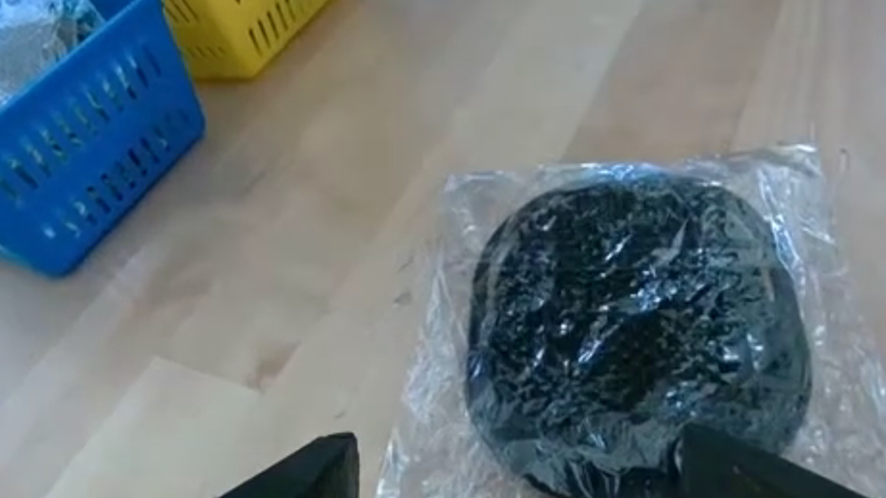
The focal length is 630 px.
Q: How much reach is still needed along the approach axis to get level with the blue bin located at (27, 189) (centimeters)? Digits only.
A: 11.2
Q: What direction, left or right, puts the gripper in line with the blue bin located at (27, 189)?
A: left
